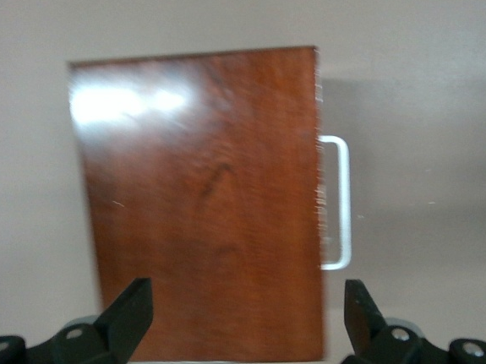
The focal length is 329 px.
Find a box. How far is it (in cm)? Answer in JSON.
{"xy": [198, 195], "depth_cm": 34.6}
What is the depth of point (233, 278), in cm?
35.7
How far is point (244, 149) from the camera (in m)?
0.337
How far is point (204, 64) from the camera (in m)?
0.327
